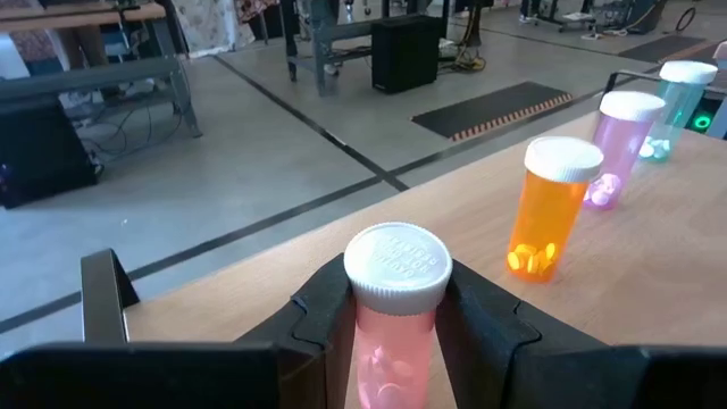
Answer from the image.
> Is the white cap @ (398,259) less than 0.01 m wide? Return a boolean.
False
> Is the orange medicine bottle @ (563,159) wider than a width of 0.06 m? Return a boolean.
False
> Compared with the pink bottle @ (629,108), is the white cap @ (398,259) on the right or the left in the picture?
left
